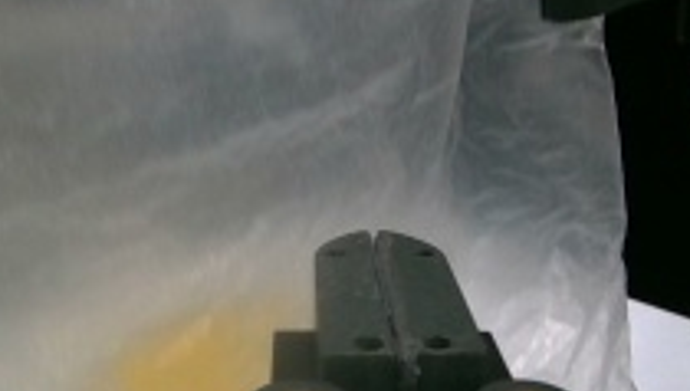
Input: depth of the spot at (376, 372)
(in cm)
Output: 8.0 centimetres.
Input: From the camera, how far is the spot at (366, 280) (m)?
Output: 0.106 metres.
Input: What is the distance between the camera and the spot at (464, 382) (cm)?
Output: 8.1 centimetres.
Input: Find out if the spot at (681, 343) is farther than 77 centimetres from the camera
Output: No.
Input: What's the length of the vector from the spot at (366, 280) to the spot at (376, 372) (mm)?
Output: 27 millimetres.
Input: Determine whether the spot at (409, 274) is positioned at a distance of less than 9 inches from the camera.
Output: Yes.
